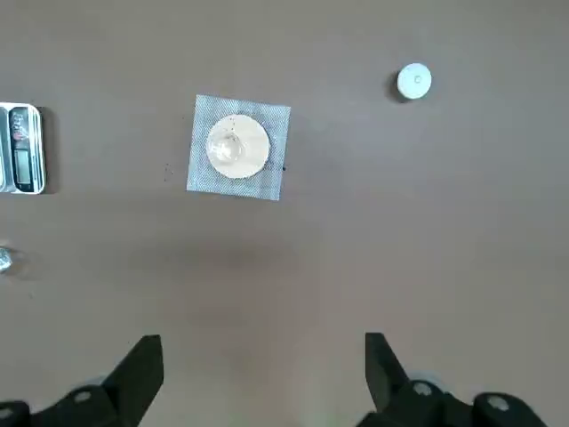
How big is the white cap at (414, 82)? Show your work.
Physical size ≈ 5.2 cm
Edge pixels: (414, 63), (414, 99)
Apparent size = 99 - 63 = 36 px
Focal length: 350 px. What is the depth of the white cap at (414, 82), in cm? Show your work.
Depth = focal length × physical size / apparent size = 350 × 5.2 / 36 = 50.6 cm
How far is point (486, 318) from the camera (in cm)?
62.0
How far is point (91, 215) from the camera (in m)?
0.607
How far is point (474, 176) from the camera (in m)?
0.580
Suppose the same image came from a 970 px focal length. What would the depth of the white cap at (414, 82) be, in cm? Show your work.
Depth = focal length × physical size / apparent size = 970 × 5.2 / 36 = 140.1 cm
